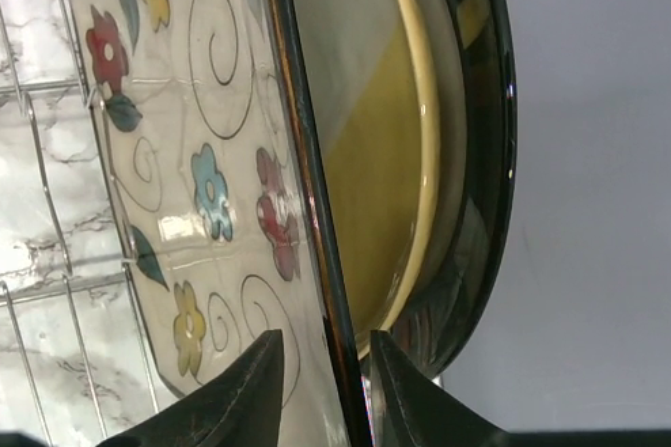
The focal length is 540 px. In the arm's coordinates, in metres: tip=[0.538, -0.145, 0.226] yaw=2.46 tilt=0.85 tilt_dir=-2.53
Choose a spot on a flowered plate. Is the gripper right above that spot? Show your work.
Flowered plate: pixel (203, 117)
Going straight down, the gripper lands at: (325, 343)
Offset right in the picture: about -0.030 m
Offset up in the picture: about 0.071 m
Picture right, in the arm's axes = (cos(yaw), sin(yaw)) = (cos(2.46), sin(2.46)) = (-0.777, 0.630)
Picture up, in the arm's axes = (-sin(yaw), cos(yaw)) = (-0.630, -0.777)
Move = offset right * picture right + offset up * picture up = -0.030 * (-0.777, 0.630) + 0.071 * (-0.630, -0.777) = (-0.021, -0.074) m
Target = tip + move = (0.538, -0.145) + (-0.021, -0.074) = (0.517, -0.219) m
Length of the move = sqrt((-0.021)^2 + (-0.074)^2) = 0.077 m
Lined up (within 0.02 m)? 0.077 >= 0.02, so no
